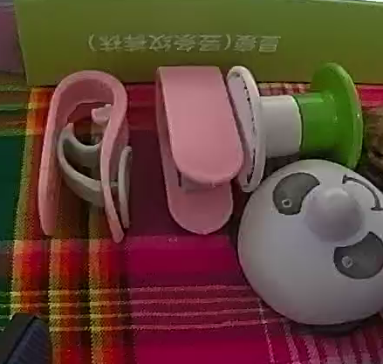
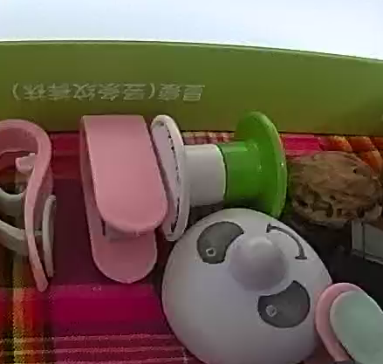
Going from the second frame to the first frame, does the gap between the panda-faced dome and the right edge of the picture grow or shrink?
Shrink.
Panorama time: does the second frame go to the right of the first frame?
Yes.
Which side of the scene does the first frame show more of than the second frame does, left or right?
Left.
